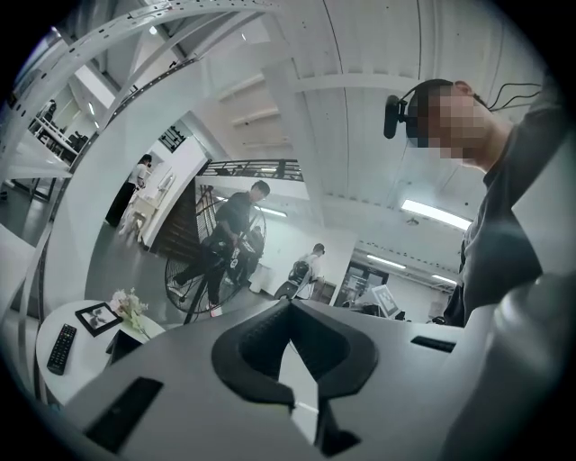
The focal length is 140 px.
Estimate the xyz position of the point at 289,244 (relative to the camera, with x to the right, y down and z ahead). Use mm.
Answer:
(47, 338, 3428)

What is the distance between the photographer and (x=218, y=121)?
156.36 inches

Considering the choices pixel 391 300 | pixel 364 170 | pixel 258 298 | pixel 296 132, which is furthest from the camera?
pixel 258 298

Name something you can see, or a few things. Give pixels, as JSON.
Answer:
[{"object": "table", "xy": [56, 384]}]

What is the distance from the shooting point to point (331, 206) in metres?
2.765

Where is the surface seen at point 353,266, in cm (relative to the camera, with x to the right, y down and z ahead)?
(218.3, 119.2, 419.5)

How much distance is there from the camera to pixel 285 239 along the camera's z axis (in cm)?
349.1

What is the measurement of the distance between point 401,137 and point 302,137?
117.3 centimetres

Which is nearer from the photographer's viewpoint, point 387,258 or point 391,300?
point 391,300

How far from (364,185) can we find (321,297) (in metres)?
2.439

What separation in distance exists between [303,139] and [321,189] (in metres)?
1.099

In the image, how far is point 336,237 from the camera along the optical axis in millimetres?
3285

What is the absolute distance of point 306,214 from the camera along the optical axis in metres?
3.408

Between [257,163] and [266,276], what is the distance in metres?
3.231

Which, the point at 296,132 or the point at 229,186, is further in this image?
the point at 229,186

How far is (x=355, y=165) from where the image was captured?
1.741m

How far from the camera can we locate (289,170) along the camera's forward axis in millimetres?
3366

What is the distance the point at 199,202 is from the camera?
12.188ft
